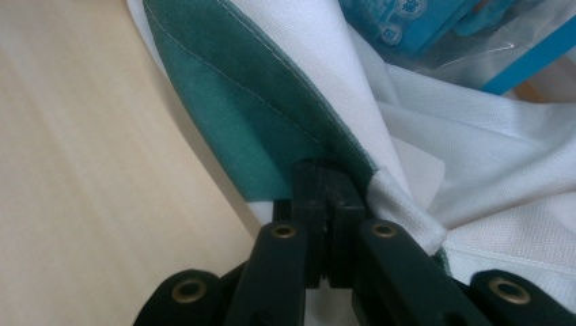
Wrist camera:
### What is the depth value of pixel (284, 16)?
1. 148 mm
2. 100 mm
2

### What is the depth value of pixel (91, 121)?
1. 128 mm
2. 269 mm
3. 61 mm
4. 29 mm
1

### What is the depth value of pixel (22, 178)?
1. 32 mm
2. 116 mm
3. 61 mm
2

